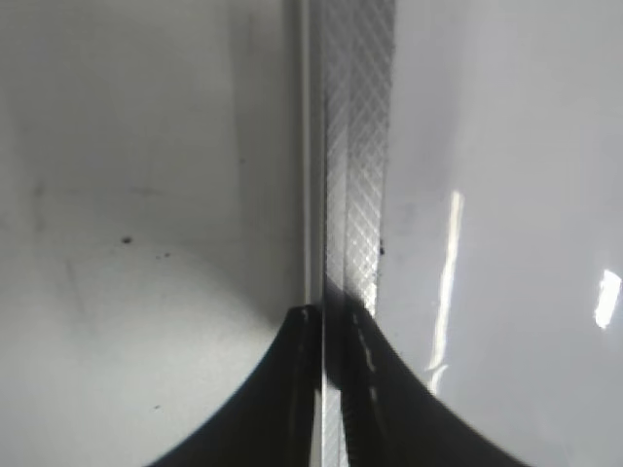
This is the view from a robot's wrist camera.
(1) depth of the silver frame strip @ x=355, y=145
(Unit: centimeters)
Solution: 10.0
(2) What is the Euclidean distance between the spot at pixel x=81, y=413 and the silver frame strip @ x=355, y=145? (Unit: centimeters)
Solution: 9.0
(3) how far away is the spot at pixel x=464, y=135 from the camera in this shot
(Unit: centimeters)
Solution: 10.9
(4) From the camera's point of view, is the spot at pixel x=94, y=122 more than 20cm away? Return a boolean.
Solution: false
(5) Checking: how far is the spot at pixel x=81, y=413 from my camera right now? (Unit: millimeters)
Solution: 115
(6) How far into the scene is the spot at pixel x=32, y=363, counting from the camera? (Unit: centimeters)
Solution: 10.6
